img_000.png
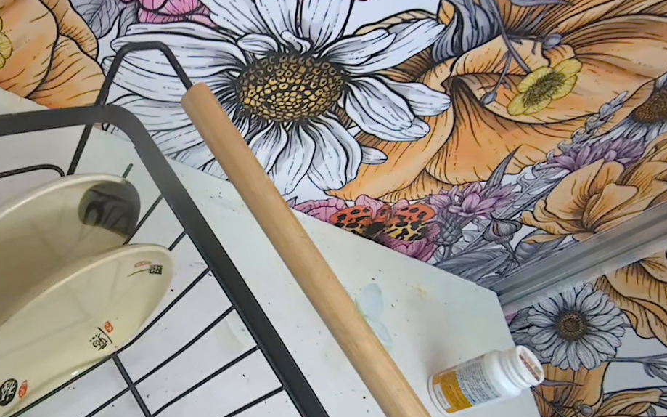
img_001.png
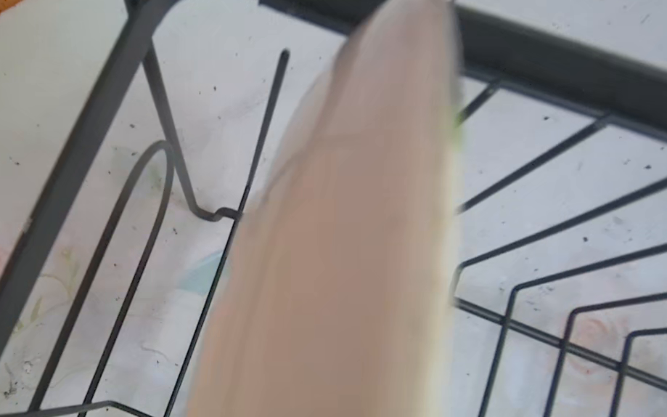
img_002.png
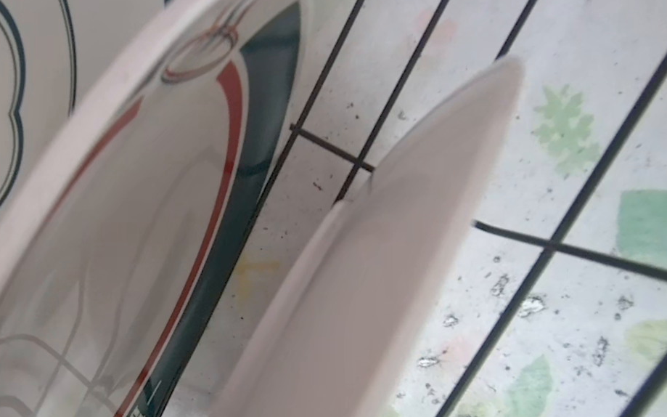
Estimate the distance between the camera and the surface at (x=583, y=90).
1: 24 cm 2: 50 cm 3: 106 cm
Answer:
1
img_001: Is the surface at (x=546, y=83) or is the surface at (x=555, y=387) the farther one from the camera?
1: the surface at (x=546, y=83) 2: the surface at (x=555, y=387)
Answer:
2
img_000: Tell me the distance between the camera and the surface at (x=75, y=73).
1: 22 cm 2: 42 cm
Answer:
2
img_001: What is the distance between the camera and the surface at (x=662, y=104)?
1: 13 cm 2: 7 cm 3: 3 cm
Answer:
1
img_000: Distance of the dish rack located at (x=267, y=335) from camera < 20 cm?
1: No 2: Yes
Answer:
1
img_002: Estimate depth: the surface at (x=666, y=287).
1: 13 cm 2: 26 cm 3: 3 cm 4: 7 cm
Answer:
2
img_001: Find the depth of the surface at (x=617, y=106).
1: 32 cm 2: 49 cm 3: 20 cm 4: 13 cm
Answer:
4
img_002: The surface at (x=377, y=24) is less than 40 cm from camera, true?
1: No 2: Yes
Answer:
2
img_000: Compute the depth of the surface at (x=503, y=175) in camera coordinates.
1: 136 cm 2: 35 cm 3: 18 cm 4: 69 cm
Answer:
4
